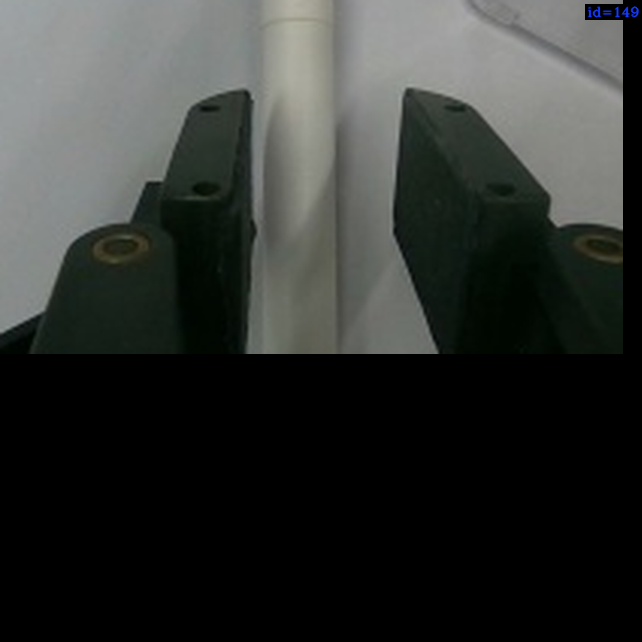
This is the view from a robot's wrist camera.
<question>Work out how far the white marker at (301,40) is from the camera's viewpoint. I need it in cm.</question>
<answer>~11.3cm</answer>
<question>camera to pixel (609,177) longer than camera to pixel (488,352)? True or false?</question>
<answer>true</answer>
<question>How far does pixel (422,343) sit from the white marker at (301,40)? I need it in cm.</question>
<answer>~5.8cm</answer>
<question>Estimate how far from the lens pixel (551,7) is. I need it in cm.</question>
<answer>~12.2cm</answer>
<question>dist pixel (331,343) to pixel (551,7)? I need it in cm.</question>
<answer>~7.3cm</answer>
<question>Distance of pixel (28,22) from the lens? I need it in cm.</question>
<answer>~12.6cm</answer>
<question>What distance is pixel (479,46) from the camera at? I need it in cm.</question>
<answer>~12.2cm</answer>
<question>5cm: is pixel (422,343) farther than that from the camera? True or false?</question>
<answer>true</answer>
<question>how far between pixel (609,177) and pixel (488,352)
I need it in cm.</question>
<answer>~5.3cm</answer>
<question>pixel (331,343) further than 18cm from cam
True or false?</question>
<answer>false</answer>
